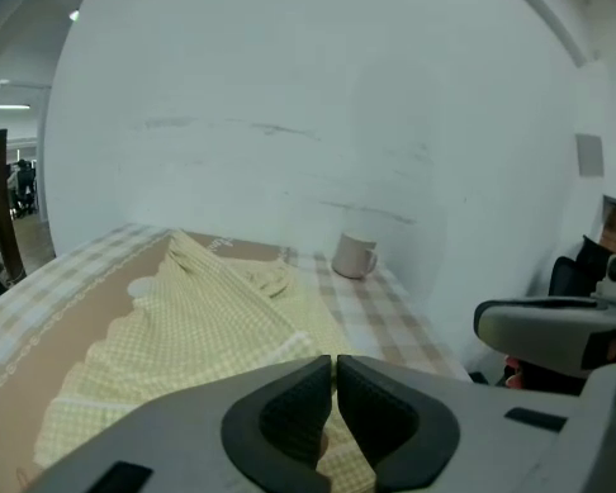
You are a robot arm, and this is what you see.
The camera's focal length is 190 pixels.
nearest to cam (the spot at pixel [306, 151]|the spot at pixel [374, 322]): The spot at pixel [374, 322].
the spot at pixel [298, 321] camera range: 10.1 in.
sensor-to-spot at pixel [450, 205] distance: 18.6 in.
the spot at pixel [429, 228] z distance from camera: 19.5 in.
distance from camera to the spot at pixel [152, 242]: 15.5 in.
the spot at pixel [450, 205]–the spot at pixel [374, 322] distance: 17.5 in.
